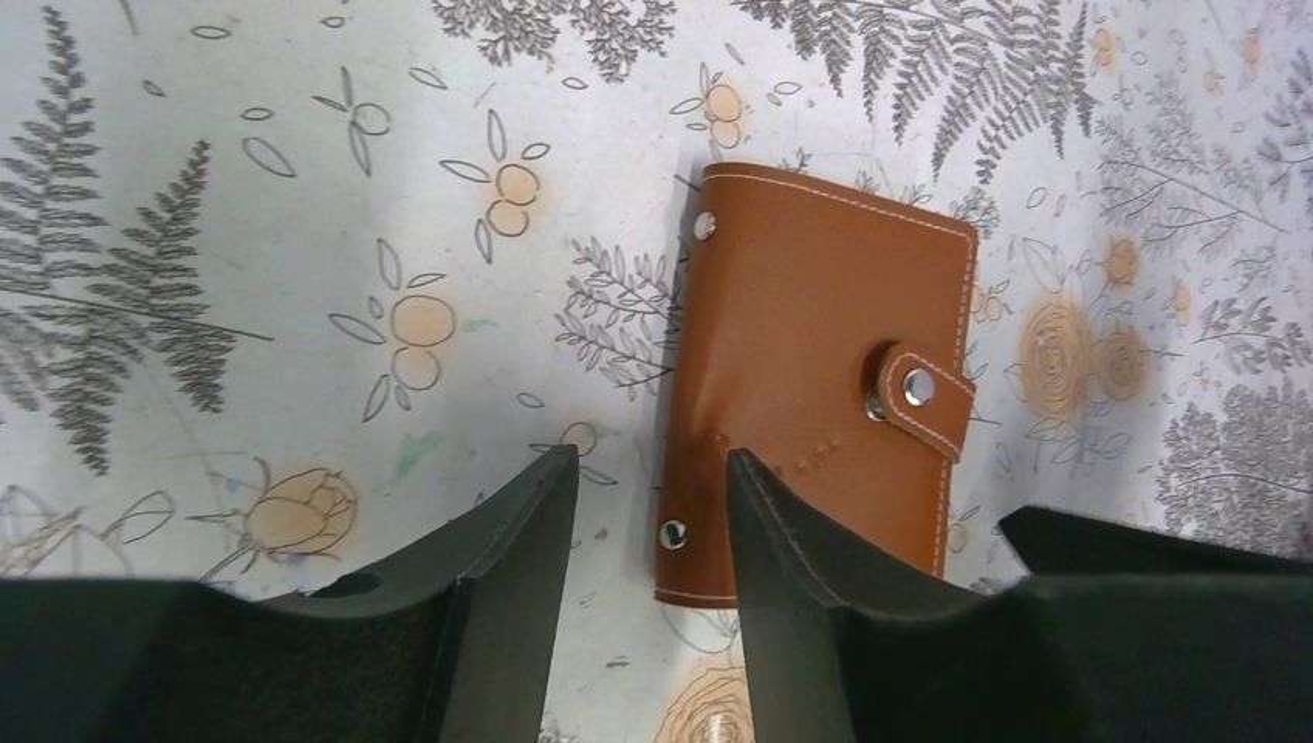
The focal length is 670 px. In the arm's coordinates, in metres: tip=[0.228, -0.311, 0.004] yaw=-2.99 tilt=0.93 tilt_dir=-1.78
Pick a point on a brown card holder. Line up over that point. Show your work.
Brown card holder: at (822, 383)
Spot straight below the gripper: (629, 455)
Error right in the image ≈ 0.042 m
Error up in the image ≈ 0.018 m
Image right, in the arm's axes = (cos(yaw), sin(yaw)) = (cos(-2.99), sin(-2.99)) = (-0.989, -0.151)
Image up, in the arm's axes = (-sin(yaw), cos(yaw)) = (0.151, -0.989)
Move = error right * image right + error up * image up = 0.042 * (-0.989, -0.151) + 0.018 * (0.151, -0.989) = (-0.039, -0.024) m
Goal = tip + move = (0.228, -0.311) + (-0.039, -0.024) = (0.189, -0.335) m
Distance to move = sqrt((-0.039)^2 + (-0.024)^2) = 0.046 m
Lined up before the move (within 0.02 m)? 0.046 >= 0.02, so no
